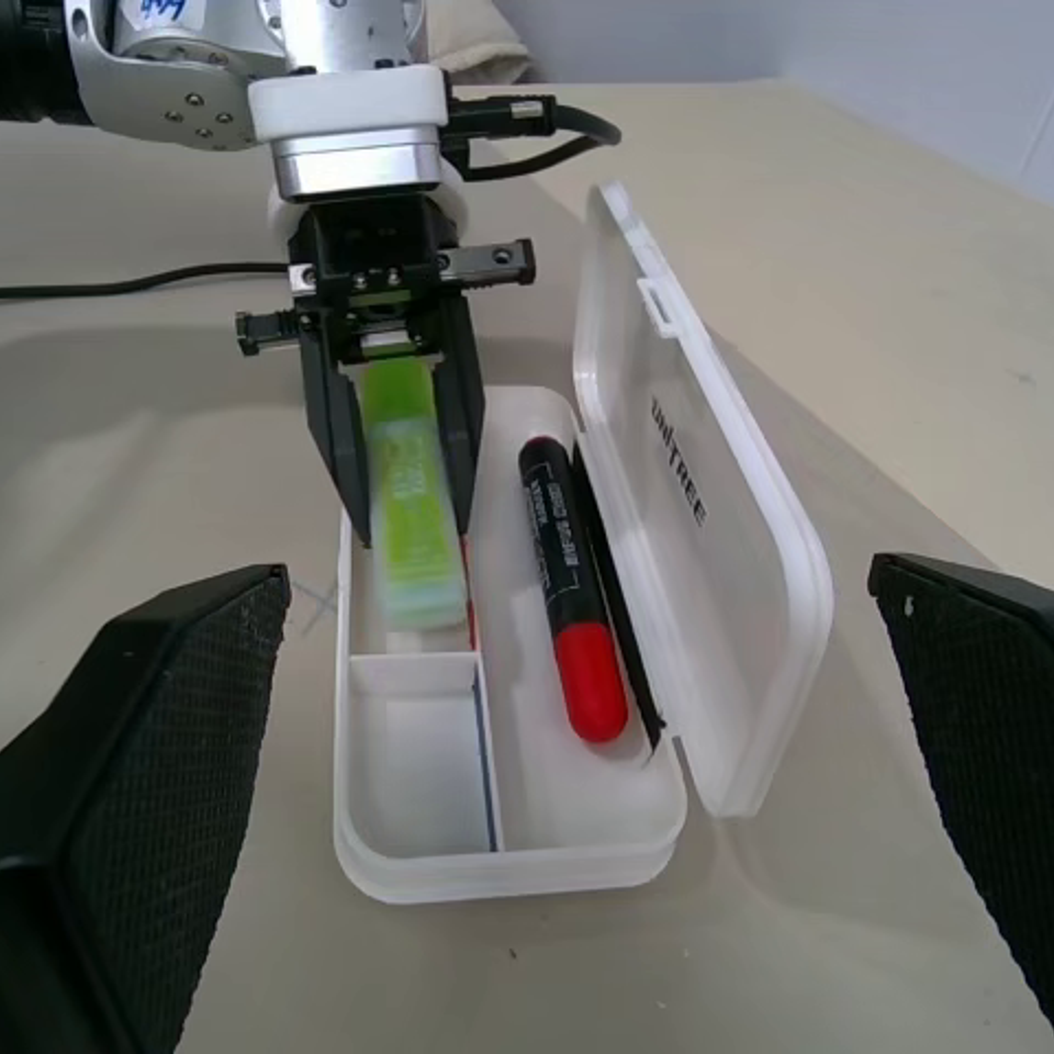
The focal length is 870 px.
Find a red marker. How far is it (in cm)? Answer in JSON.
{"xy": [567, 582], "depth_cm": 25.6}
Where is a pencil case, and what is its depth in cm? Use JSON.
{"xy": [503, 815], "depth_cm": 21.7}
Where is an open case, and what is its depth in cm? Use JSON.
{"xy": [705, 552], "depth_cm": 20.7}
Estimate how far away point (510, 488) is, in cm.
30.8
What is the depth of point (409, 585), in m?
0.248
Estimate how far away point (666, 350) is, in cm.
22.4
